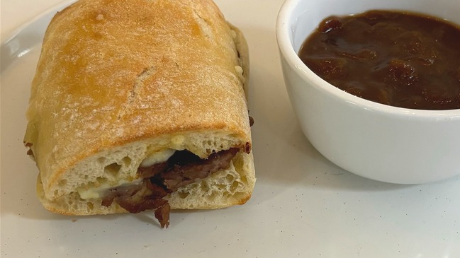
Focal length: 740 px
Input: The melted cheese at (108, 186) is how far from the sandwich at (140, 106) (meters)? Just the number.
Output: 0.04
Input: What's the depth to the sandwich (meters)? Just the number.
Output: 0.27
Input: What distance is there between the surface at (181, 194) and the bowl rim at (403, 111) (meters)? Just the number.
Output: 0.10
Input: What's the camera depth reading for the sliced beef at (166, 182) (meters)? Just the number.
Output: 0.28
